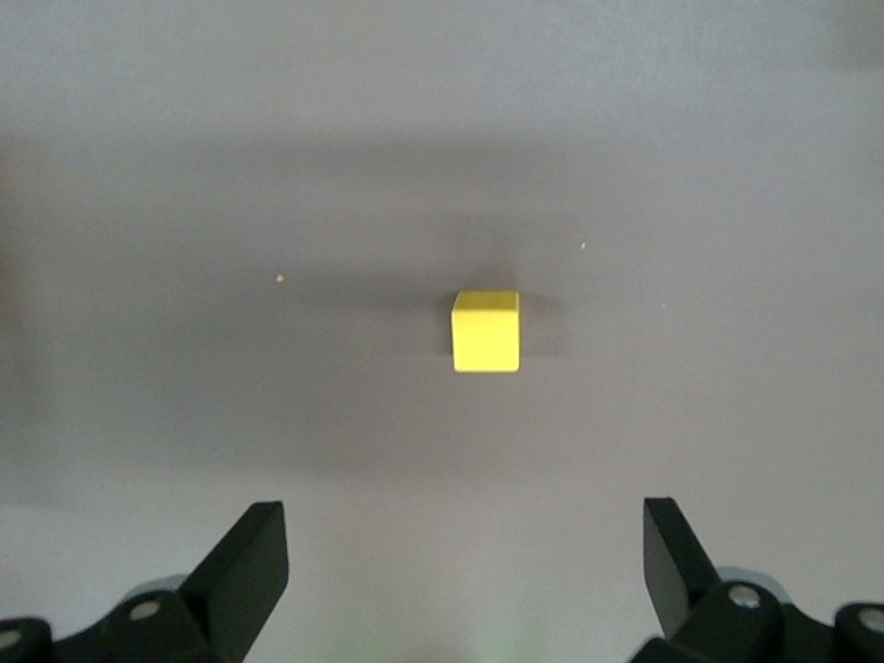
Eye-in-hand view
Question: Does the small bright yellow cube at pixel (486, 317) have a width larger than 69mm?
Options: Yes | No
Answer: No

